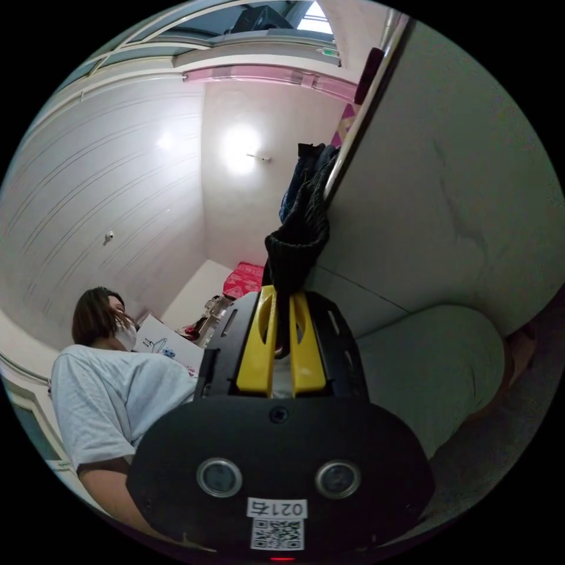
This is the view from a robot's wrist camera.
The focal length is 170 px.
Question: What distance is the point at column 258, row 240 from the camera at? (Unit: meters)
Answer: 3.304 m

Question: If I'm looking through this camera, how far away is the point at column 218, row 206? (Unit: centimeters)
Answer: 286.3 cm

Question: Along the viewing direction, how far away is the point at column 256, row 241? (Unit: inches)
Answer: 131.1 in

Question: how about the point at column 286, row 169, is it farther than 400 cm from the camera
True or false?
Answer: False

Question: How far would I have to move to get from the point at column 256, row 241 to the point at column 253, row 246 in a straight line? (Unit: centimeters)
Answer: 16.7 cm

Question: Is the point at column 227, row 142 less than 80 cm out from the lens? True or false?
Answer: False

